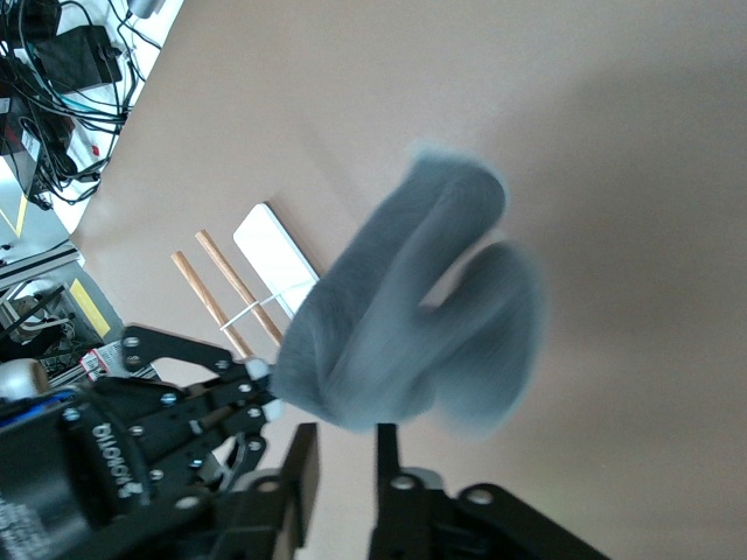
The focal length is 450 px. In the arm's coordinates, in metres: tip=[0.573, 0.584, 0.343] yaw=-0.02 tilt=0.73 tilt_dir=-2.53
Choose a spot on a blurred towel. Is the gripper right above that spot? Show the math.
Blurred towel: at (410, 316)
Going straight down, the gripper lands at: (403, 385)
Error right in the image ≈ -0.005 m
Error up in the image ≈ 0.027 m
Image right, in the arm's axes = (cos(yaw), sin(yaw)) = (cos(-0.02), sin(-0.02)) = (1.000, -0.020)
Image up, in the arm's axes = (-sin(yaw), cos(yaw)) = (0.020, 1.000)
Move = error right × image right + error up × image up = -0.005 × (1.000, -0.020) + 0.027 × (0.020, 1.000) = (-0.004, 0.027) m
New position = tip + move = (0.573, 0.584) + (-0.004, 0.027) = (0.569, 0.611) m
Length of the move = √((-0.004)² + 0.027²) = 0.027 m
Lined up (within 0.02 m)? 0.027 ≥ 0.02, so no
